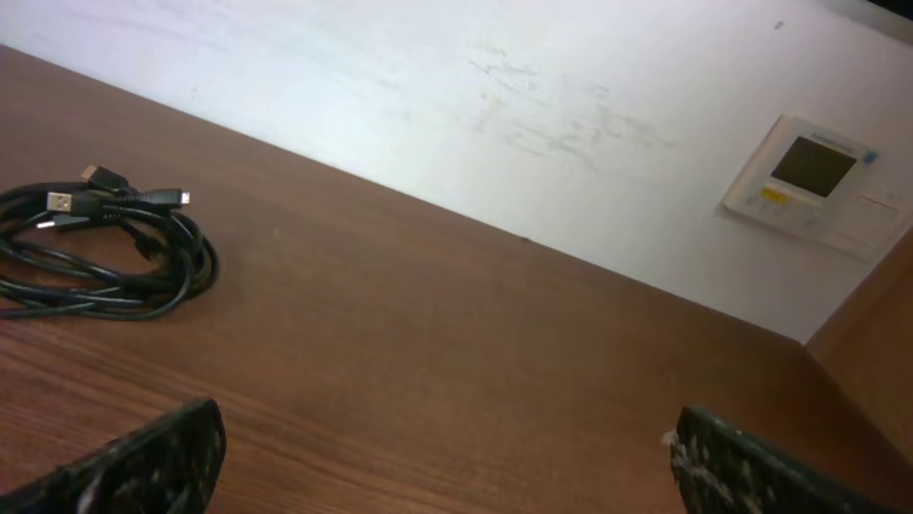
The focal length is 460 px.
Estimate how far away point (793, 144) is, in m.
0.545
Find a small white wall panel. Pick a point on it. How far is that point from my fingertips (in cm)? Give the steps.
Where the fingertips would meet: pixel (451, 425), depth ≈ 9.5 cm
Small white wall panel: pixel (806, 174), depth ≈ 55.9 cm
Ahead = object depth - fingertip depth = 55.9 - 9.5 = 46.4 cm
Right of the fingertips ≈ 43.3 cm
Down from the fingertips ≈ -13.3 cm
Total distance = √(ahead² + right² + down²) = √(46.4² + 43.3² + (-13.3)²) = 64.8 cm
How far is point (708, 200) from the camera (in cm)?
59.8
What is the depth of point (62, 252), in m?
0.321
